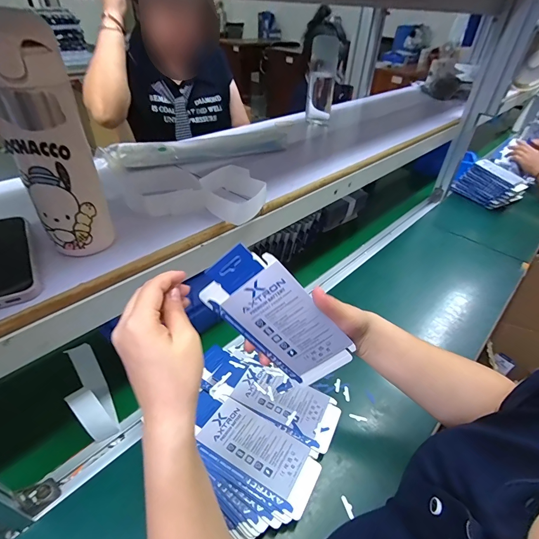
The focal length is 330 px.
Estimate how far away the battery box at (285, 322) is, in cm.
35.3
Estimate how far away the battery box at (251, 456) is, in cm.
42.3
